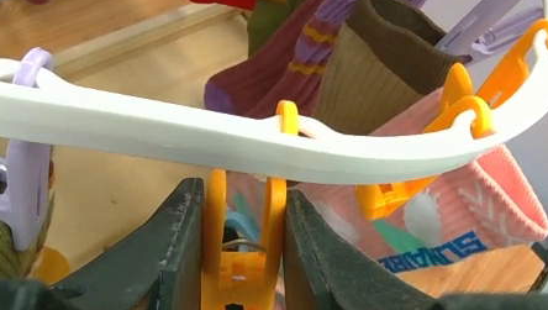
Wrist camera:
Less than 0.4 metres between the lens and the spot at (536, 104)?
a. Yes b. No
a
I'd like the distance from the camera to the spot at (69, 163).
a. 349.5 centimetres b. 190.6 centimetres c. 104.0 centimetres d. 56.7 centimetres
d
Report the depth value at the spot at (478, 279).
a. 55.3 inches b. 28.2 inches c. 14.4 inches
b
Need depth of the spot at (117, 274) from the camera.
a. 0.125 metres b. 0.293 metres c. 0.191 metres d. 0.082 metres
d
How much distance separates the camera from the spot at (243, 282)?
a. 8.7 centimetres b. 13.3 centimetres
b
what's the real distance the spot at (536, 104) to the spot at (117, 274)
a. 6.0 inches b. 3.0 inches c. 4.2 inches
a
